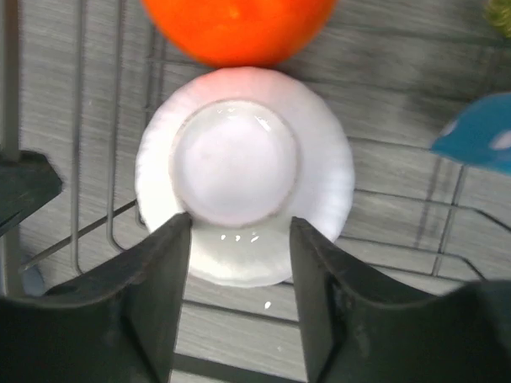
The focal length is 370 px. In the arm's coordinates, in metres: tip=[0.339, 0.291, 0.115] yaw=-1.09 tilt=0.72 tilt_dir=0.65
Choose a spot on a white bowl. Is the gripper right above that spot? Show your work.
White bowl: at (244, 156)
Going straight down, the gripper lands at: (237, 223)
Offset right in the picture ≈ 0.003 m
Offset up in the picture ≈ 0.028 m
Picture right, in the arm's axes = (cos(yaw), sin(yaw)) = (cos(-1.09), sin(-1.09)) = (0.462, -0.887)
Picture up, in the arm's axes = (-sin(yaw), cos(yaw)) = (0.887, 0.462)
Move = offset right * picture right + offset up * picture up = 0.003 * (0.462, -0.887) + 0.028 * (0.887, 0.462) = (0.026, 0.010) m
Target = tip + move = (0.339, 0.291) + (0.026, 0.010) = (0.365, 0.301) m
Length of the move = sqrt(0.026^2 + 0.010^2) = 0.028 m
Lined up (within 0.02 m)? 0.028 >= 0.02, so no
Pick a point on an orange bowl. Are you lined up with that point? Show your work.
Orange bowl: at (236, 21)
Going straight down, the gripper lands at: (237, 223)
Offset right in the picture ≈ -0.005 m
Offset up in the picture ≈ 0.084 m
Picture right, in the arm's axes = (cos(yaw), sin(yaw)) = (cos(-1.09), sin(-1.09)) = (0.462, -0.887)
Picture up, in the arm's axes = (-sin(yaw), cos(yaw)) = (0.887, 0.462)
Move = offset right * picture right + offset up * picture up = -0.005 * (0.462, -0.887) + 0.084 * (0.887, 0.462) = (0.072, 0.043) m
Target = tip + move = (0.339, 0.291) + (0.072, 0.043) = (0.411, 0.334) m
Length of the move = sqrt(0.072^2 + 0.043^2) = 0.084 m
Lined up (within 0.02 m)? 0.084 >= 0.02, so no
